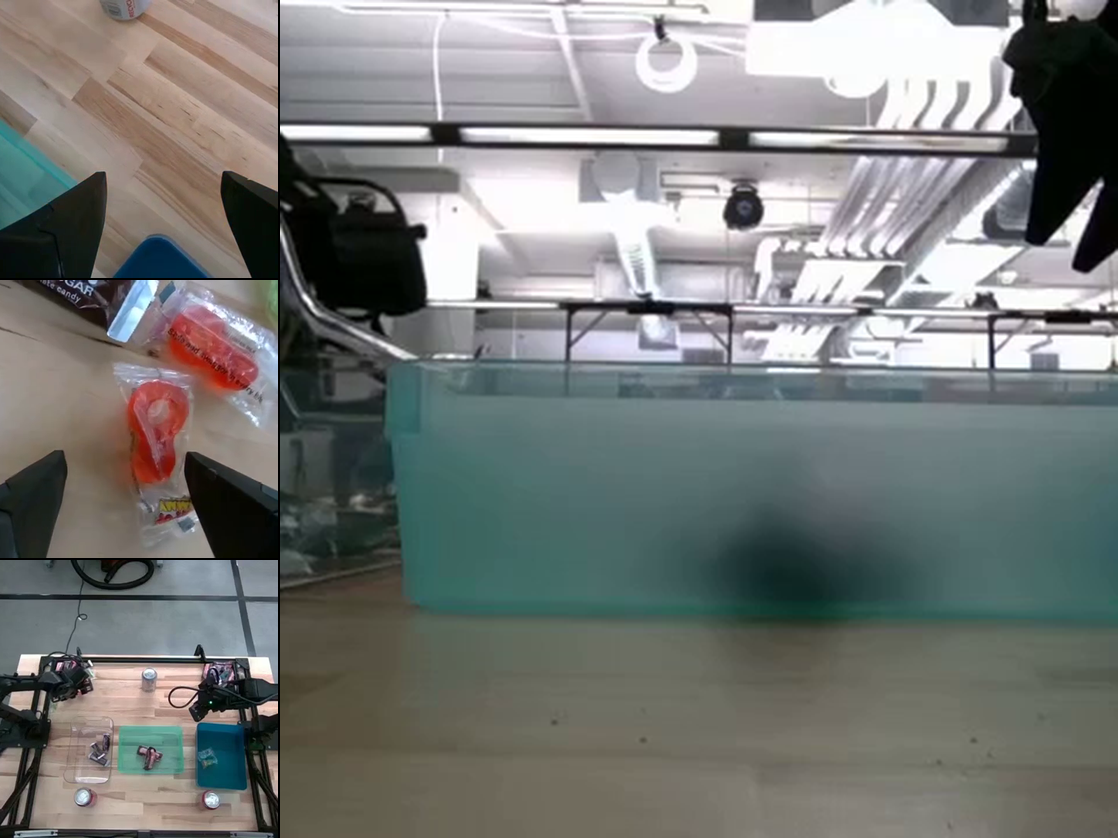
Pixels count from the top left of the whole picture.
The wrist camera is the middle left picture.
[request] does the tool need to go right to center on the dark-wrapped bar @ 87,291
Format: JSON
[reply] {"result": false}
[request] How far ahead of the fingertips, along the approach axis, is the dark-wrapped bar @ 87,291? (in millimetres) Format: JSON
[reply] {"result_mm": 10}
